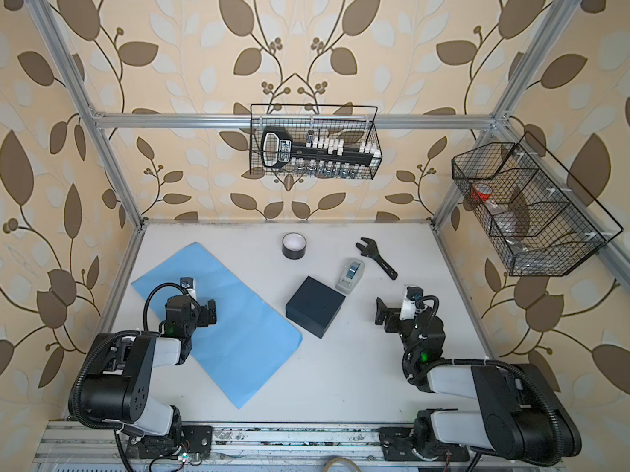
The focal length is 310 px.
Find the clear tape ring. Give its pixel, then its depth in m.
(357, 471), 0.680 m
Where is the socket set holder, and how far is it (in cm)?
(319, 157), 85.8 cm
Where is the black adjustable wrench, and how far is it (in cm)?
(371, 250), 112.7 cm
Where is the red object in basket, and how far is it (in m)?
(479, 193), 0.815 m
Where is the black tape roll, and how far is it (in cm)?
(293, 244), 114.5 cm
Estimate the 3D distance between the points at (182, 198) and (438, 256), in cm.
96.2
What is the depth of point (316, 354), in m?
0.905
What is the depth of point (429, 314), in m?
0.722
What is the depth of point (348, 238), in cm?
117.3
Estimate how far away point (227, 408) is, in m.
0.819
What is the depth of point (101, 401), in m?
0.444
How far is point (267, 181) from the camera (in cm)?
112.8
